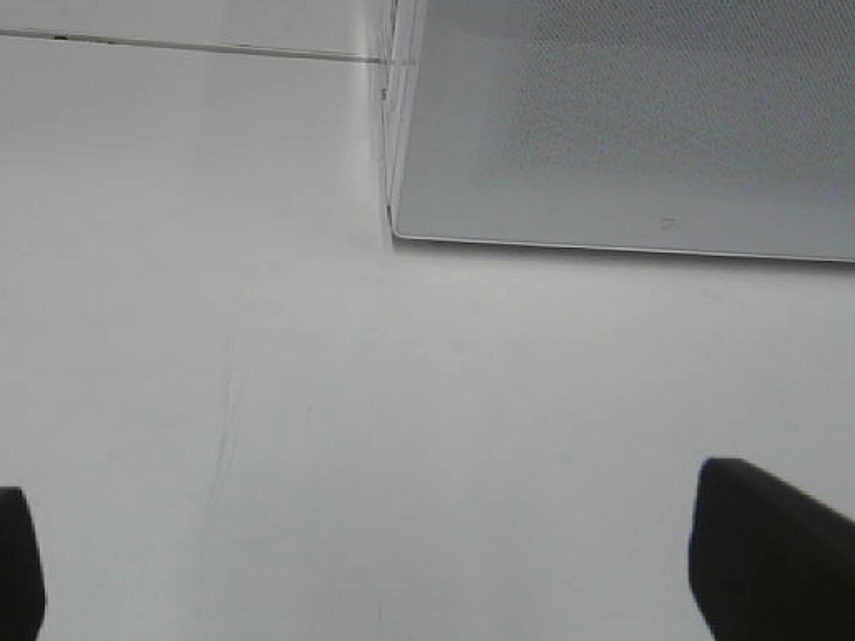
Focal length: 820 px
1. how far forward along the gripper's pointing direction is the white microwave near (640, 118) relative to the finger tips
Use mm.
370
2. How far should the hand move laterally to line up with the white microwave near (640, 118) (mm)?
right by 156
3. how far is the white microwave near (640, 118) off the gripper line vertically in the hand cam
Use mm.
up by 20
